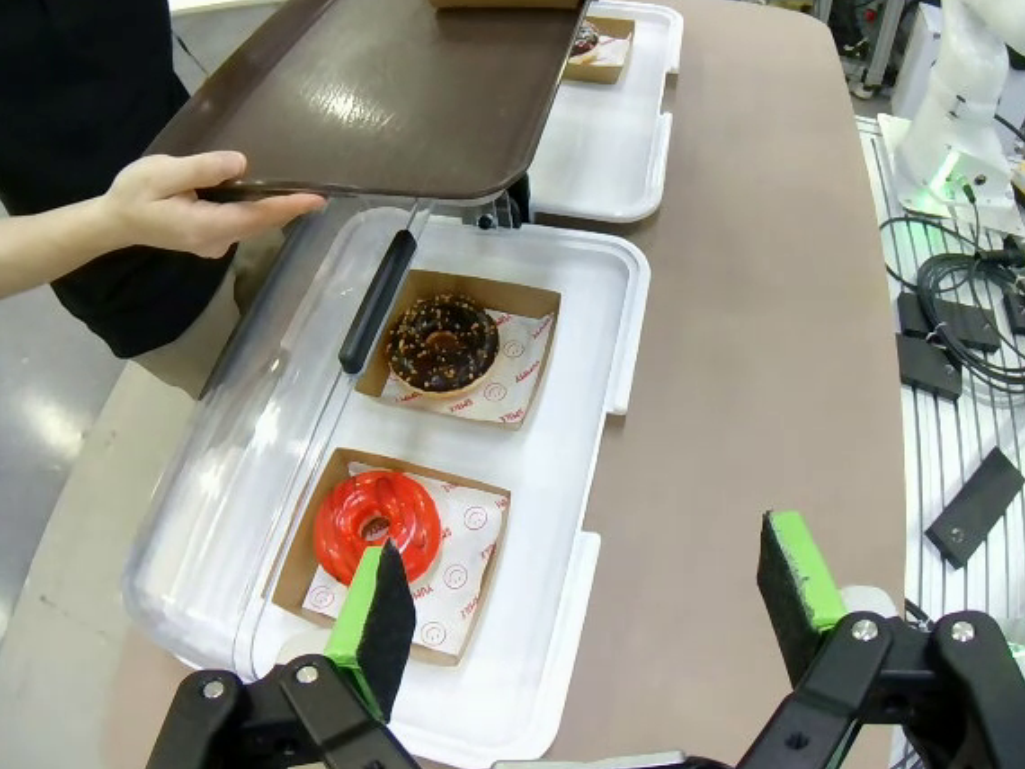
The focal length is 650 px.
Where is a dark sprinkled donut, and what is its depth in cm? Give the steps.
Location: (443, 344)
Opposite edges: (405, 383), (480, 308)
Apparent size = √((480 - 405)² + (383 - 308)²) = 106 px
Real size ≈ 9.1 cm
Depth = focal length × real size / apparent size = 650 × 9.1 / 106 = 55.8 cm
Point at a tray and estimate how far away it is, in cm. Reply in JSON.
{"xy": [364, 90], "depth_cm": 44.2}
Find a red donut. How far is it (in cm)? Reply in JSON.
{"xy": [374, 505], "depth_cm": 45.2}
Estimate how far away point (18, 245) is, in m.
0.373
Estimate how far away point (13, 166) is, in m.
0.430
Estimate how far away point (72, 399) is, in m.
1.604
